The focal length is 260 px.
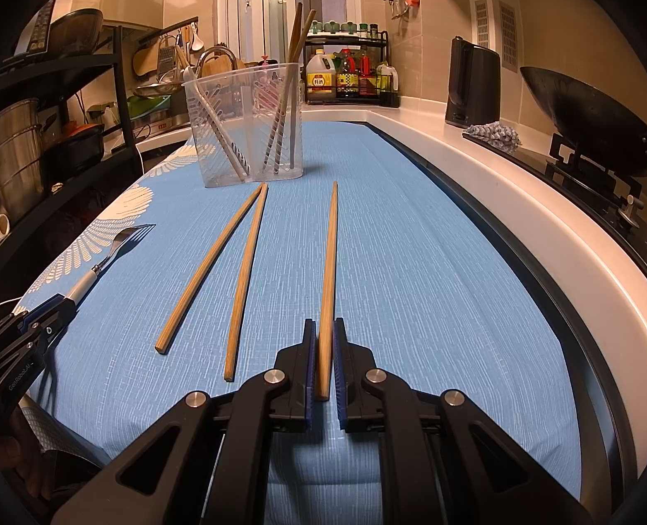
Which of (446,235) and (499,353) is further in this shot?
(446,235)

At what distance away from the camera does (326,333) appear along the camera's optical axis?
127mm

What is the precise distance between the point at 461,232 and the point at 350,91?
1.06m

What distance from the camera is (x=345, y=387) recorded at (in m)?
0.07

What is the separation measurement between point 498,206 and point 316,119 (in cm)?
65.4

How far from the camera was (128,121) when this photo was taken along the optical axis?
579 mm

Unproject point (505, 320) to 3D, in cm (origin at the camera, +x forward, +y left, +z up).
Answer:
(12.8, -11.6, -3.6)

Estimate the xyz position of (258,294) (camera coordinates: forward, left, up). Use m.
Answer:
(0.156, 0.041, -0.020)

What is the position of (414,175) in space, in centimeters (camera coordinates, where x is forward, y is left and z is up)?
(32.5, -12.7, 12.2)

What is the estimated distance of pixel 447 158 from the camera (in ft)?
0.90

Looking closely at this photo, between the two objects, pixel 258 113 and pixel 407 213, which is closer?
pixel 407 213

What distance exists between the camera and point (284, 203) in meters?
0.26

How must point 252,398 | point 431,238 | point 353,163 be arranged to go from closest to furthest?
1. point 252,398
2. point 431,238
3. point 353,163

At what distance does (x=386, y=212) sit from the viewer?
23.5cm

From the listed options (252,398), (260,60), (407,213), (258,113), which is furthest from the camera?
(260,60)

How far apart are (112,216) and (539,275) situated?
494 millimetres

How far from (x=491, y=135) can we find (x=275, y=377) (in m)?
0.61

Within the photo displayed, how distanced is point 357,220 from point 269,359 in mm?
146

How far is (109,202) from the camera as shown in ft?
2.28

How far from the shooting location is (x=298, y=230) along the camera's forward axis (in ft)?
0.70

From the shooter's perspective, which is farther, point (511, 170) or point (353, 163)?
point (353, 163)

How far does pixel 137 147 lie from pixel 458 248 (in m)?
1.00

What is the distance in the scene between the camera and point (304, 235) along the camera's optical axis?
0.21m
